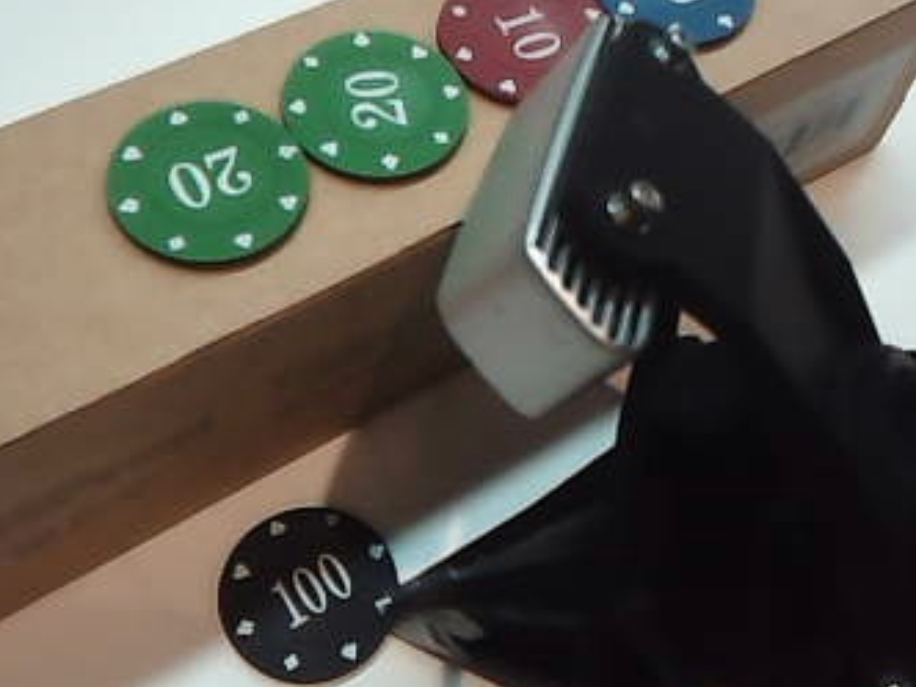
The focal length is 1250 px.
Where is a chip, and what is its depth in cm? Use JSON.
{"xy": [205, 183], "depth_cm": 24.0}
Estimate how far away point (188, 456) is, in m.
0.255
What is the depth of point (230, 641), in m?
0.264
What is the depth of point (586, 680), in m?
0.247
